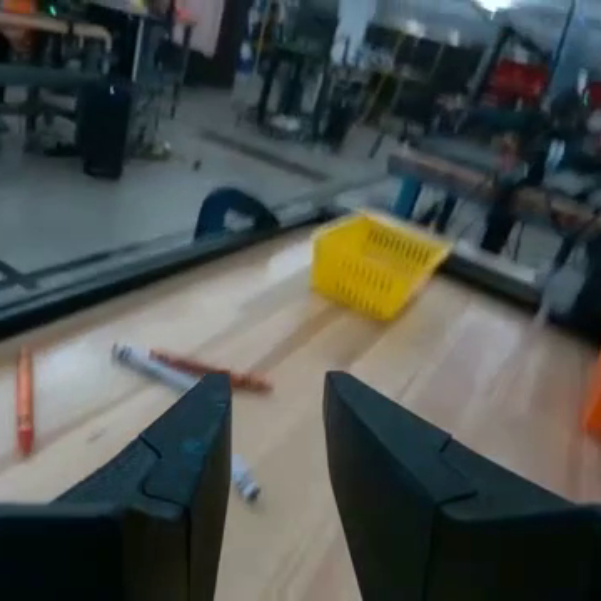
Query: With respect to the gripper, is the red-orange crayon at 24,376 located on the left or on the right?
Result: Hmm, left.
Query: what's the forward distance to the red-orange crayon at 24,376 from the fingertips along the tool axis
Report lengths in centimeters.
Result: 20.2 cm along the approach axis.
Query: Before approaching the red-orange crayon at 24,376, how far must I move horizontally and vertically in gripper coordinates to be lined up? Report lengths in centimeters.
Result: Move the gripper 14.1 cm left and 10.0 cm down.
